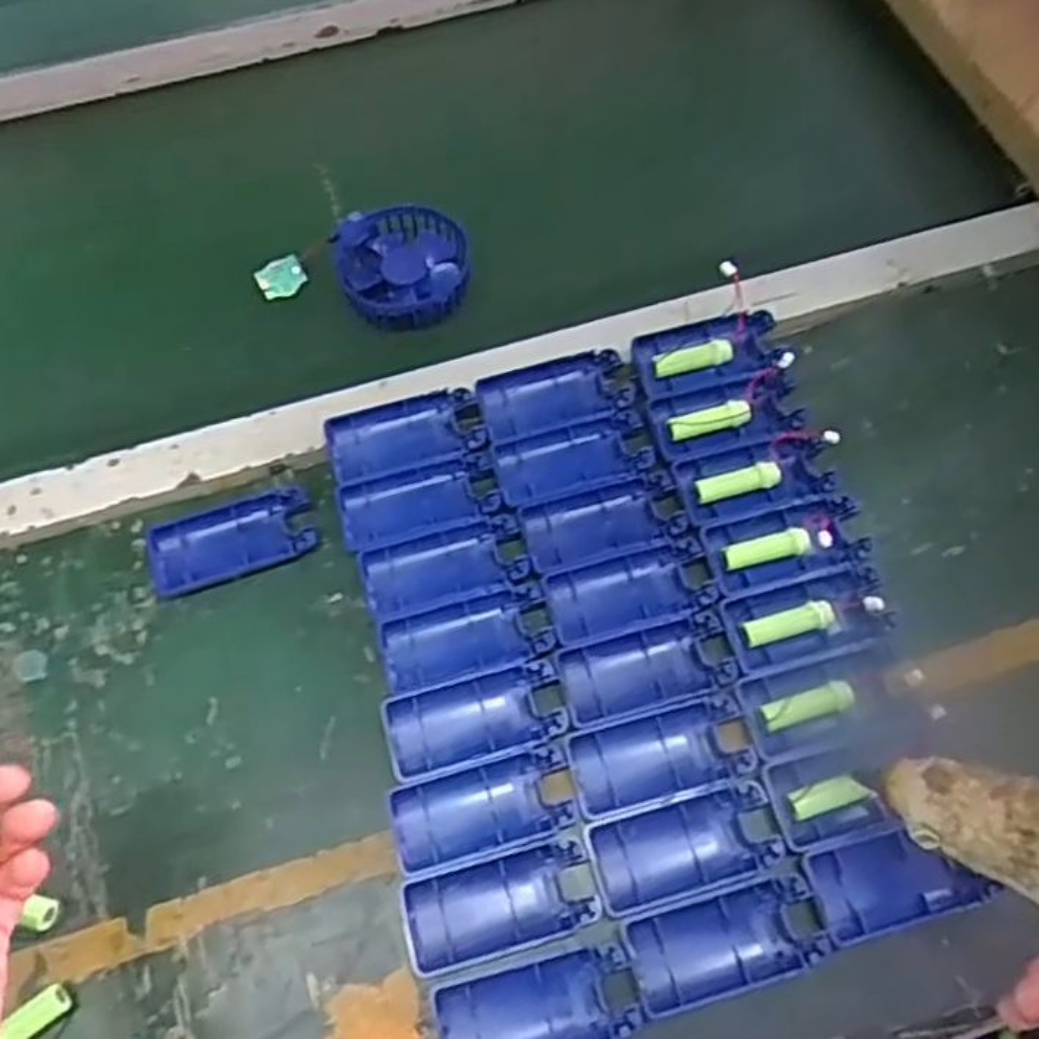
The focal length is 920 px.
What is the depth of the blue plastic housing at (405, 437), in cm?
57.3
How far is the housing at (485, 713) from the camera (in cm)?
49.3
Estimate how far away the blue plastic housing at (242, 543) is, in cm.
54.1
